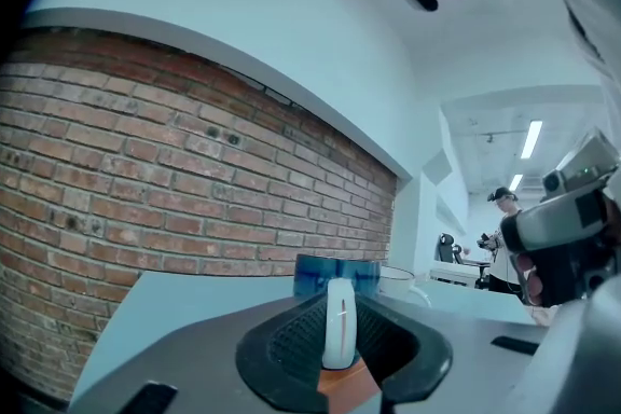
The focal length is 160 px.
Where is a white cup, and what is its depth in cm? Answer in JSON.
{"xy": [341, 309], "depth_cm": 9.6}
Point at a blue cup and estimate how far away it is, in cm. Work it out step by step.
Pixel: (313, 271)
Opposite edges: (294, 275), (379, 281)
Size in pixels = √((379 − 294)² + (281 − 275)²) = 85 px
Real size ≈ 6.7 cm
Depth = focal length × real size ÷ size in pixels = 160 × 6.7 ÷ 85 = 12.6 cm
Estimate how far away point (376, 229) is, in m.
0.990
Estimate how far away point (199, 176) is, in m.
0.382
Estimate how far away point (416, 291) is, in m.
0.174
